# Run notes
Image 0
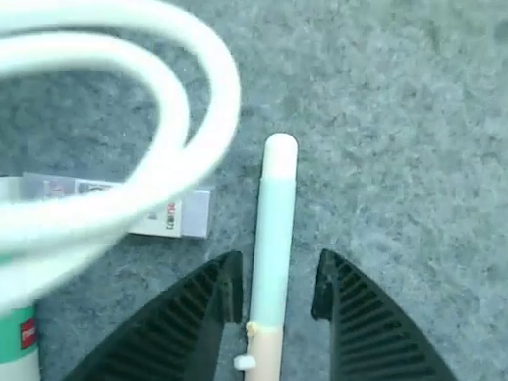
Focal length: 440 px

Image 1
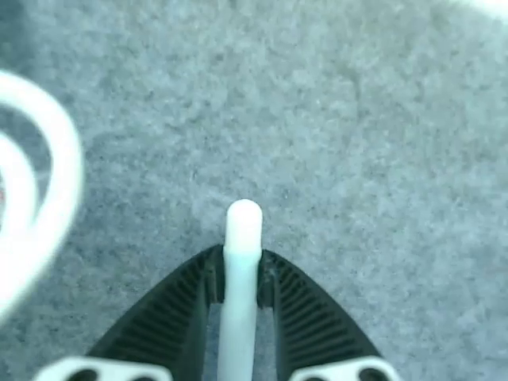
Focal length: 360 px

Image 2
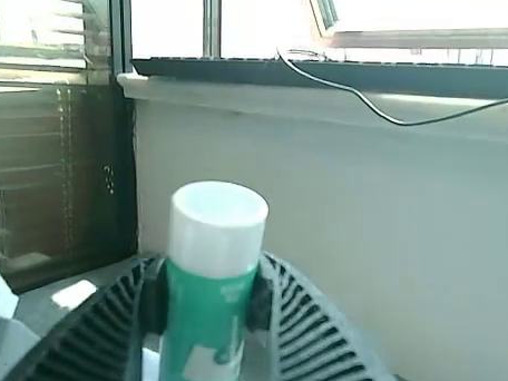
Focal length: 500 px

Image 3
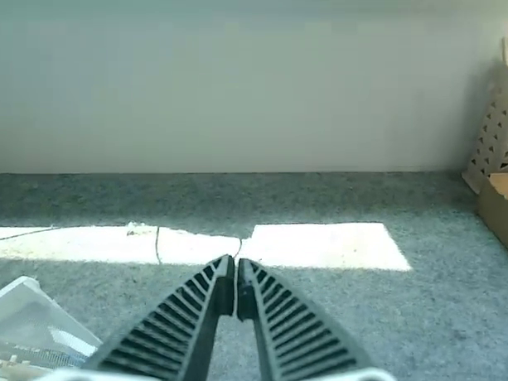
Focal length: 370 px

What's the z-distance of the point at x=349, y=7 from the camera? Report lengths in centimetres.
42.5 centimetres
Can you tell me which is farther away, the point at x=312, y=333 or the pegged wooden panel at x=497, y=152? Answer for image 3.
the pegged wooden panel at x=497, y=152
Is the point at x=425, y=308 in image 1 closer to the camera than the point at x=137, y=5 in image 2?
yep
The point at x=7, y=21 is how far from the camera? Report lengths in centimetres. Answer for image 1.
12.7 centimetres
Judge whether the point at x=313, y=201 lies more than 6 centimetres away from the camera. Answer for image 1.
yep
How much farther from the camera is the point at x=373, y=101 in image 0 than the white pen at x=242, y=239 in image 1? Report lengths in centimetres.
3.0 centimetres
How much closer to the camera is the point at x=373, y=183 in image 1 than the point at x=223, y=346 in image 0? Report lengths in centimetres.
2.2 centimetres
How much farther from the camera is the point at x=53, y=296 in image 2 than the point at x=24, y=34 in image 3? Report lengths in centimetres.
19.0 centimetres
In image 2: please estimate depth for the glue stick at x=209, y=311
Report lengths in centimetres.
11.2 centimetres
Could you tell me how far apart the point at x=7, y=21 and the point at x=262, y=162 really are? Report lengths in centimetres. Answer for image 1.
10.5 centimetres
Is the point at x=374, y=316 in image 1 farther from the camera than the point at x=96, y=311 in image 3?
nope
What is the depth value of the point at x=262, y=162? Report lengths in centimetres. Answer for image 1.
13.7 centimetres
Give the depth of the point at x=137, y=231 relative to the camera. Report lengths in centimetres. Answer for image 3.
43.6 centimetres
